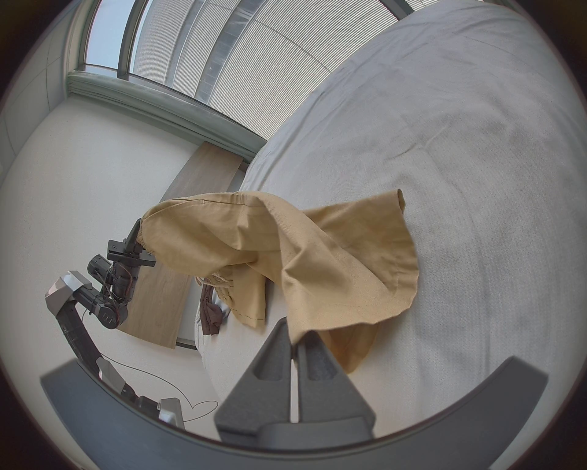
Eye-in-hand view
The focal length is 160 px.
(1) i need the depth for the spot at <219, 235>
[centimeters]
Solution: 20.4cm
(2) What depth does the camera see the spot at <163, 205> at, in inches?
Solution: 7.8in
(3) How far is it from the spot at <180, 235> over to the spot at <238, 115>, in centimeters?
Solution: 132.2cm
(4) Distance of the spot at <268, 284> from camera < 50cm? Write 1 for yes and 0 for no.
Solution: 1
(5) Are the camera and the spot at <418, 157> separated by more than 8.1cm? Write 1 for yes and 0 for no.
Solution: 1
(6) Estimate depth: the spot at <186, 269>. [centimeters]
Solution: 21.6cm
